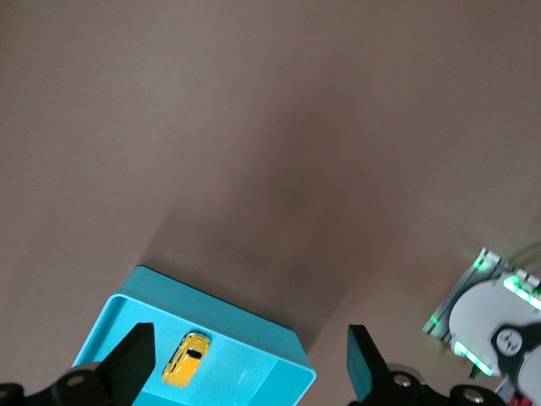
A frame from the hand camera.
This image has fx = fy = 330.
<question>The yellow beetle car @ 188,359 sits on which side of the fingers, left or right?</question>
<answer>Left</answer>
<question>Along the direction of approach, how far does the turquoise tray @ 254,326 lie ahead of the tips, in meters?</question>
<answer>Around 0.344 meters</answer>
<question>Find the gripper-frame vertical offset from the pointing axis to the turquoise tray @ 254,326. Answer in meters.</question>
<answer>Down: 0.160 meters</answer>
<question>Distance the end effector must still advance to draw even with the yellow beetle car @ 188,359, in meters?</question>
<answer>Around 0.357 meters</answer>
